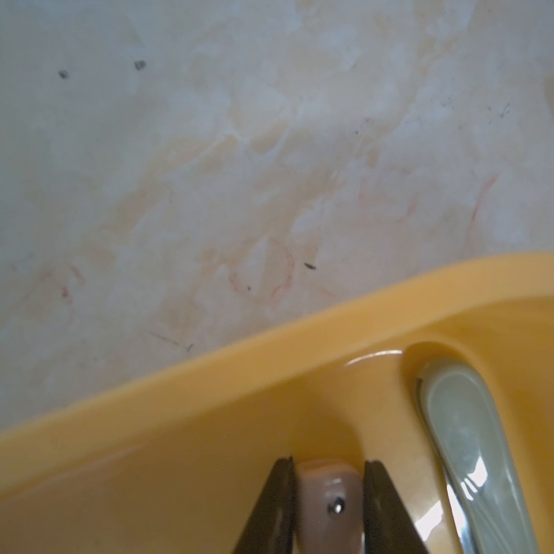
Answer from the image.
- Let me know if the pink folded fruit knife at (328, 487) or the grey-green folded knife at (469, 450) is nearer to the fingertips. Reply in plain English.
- The closer one is the pink folded fruit knife.
